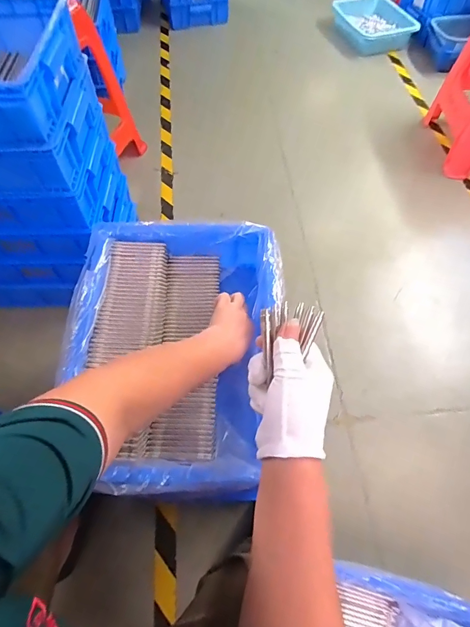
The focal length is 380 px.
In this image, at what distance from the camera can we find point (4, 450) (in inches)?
9.69

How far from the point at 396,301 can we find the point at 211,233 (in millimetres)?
651

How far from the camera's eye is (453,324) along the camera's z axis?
1.034 meters

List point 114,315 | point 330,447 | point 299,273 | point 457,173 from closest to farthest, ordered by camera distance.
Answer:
point 114,315
point 330,447
point 299,273
point 457,173

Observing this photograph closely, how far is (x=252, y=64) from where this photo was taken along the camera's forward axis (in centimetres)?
197.4

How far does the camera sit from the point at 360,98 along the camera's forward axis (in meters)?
1.671

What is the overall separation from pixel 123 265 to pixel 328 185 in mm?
893

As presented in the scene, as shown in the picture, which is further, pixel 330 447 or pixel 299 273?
pixel 299 273

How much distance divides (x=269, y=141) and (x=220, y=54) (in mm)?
500

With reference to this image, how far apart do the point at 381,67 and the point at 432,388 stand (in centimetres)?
142.1

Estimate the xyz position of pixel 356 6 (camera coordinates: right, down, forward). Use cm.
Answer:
(58.4, -147.0, 174.8)

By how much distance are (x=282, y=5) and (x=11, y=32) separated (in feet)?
5.755

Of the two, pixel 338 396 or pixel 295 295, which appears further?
pixel 295 295

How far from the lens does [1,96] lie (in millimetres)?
548

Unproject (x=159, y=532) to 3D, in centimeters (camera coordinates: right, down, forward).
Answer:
(-15.5, 44.9, 79.0)

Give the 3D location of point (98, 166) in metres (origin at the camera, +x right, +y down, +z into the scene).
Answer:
(-0.302, -0.325, 0.818)

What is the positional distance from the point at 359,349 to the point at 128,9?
185.6 cm

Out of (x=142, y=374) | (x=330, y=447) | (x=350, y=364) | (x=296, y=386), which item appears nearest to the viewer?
(x=296, y=386)

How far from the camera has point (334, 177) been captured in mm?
1303

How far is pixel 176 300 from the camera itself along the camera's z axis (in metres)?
0.671

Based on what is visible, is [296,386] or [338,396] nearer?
[296,386]

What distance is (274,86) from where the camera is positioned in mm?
2027

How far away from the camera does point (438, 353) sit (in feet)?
3.189
